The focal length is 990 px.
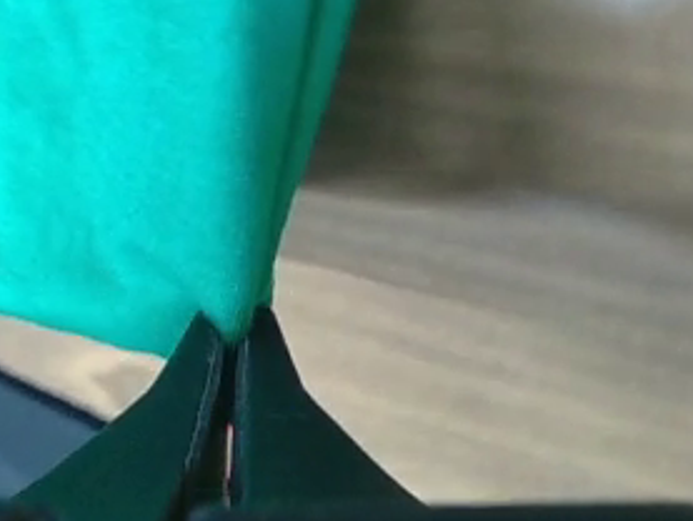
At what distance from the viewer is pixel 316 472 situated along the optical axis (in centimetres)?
8.6

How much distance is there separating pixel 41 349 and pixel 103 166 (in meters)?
0.14

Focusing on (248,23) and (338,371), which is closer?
(248,23)

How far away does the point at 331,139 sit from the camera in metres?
0.18

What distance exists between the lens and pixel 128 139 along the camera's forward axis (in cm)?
17.2

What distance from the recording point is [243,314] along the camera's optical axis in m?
0.14

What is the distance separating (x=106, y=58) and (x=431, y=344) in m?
0.08

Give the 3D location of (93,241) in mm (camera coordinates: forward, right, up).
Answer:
(182, -47, 4)

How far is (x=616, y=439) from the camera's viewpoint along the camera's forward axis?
18.2cm

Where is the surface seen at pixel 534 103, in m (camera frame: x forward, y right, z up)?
(0.155, 0.029, 0.025)

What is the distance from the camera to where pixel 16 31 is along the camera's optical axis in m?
0.18

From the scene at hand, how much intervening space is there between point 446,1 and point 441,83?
15mm

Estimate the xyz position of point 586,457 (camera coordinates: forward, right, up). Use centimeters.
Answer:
(18.8, 4.4, -3.6)

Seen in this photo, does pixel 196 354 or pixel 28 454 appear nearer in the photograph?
pixel 196 354

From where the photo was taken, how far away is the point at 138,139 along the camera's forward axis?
17.1 centimetres

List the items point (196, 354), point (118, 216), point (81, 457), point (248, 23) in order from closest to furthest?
1. point (81, 457)
2. point (196, 354)
3. point (248, 23)
4. point (118, 216)

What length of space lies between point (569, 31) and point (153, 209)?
7.6 centimetres

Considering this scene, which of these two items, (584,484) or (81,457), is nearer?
(81,457)

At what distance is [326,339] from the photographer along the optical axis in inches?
8.49

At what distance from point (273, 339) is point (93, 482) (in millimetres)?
48

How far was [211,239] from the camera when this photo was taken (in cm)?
16.2

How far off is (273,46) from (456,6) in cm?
3.0

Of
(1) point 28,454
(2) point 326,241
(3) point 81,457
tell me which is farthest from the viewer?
(1) point 28,454
